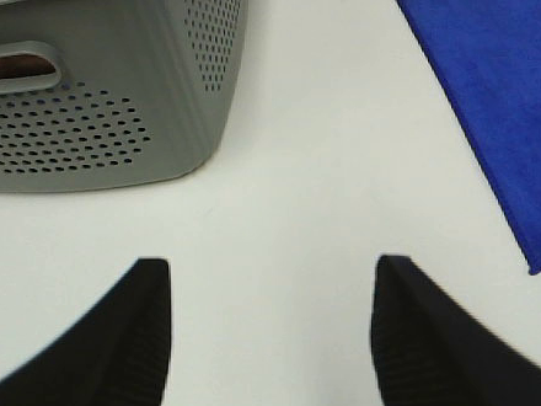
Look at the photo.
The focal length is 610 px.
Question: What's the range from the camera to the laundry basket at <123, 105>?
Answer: about 15.4 in

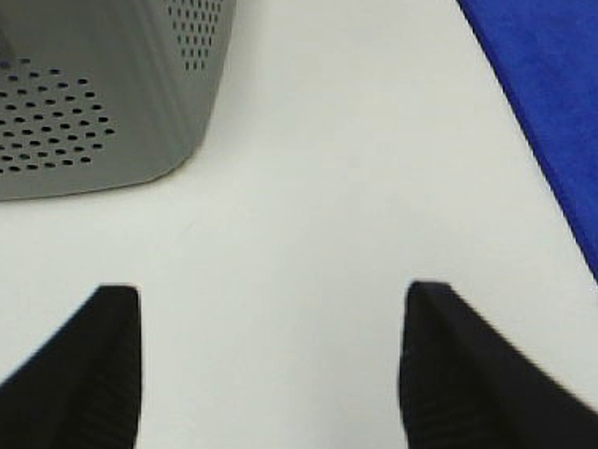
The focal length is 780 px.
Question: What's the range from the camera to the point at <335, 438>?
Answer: about 14.7 in

